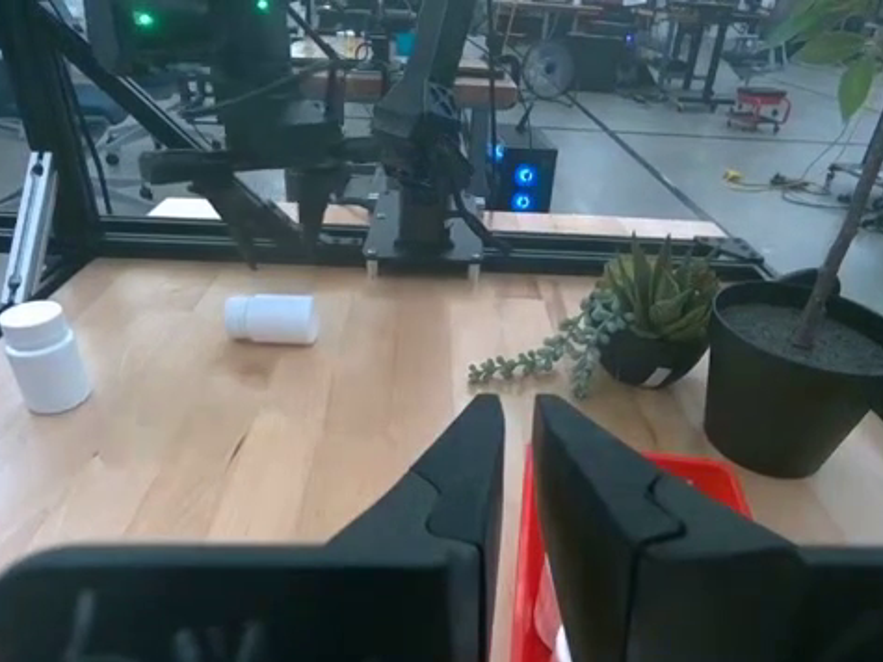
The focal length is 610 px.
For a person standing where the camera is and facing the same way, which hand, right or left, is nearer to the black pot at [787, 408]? right
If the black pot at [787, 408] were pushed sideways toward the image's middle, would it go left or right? left
